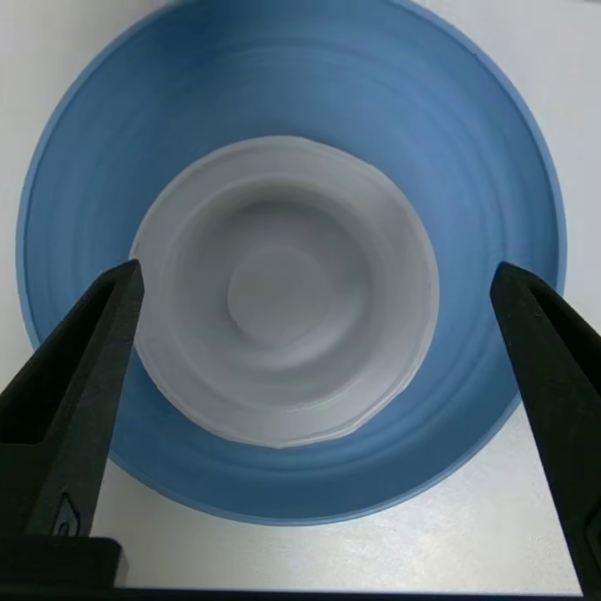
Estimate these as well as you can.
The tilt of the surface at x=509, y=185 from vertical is 47°.
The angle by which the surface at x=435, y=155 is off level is 15°.
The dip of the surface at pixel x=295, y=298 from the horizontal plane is 4°.
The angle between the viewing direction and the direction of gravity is 1°.
